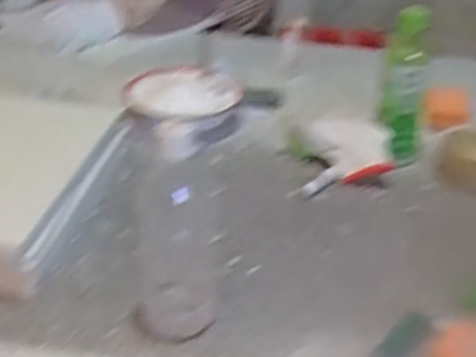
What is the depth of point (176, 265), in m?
0.731
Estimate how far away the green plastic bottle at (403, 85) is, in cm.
91.3
